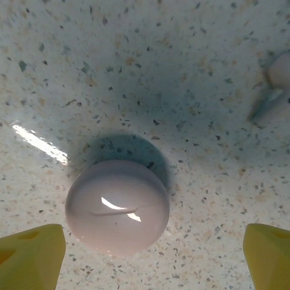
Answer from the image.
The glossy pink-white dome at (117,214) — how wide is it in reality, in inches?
My estimate is 1.9 inches.
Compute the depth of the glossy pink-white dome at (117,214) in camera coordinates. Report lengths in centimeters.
Estimated at 10.5 centimeters.
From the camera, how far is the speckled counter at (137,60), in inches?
Looks like 4.0 inches.
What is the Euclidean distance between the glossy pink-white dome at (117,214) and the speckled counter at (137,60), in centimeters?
6.8 centimeters or so.
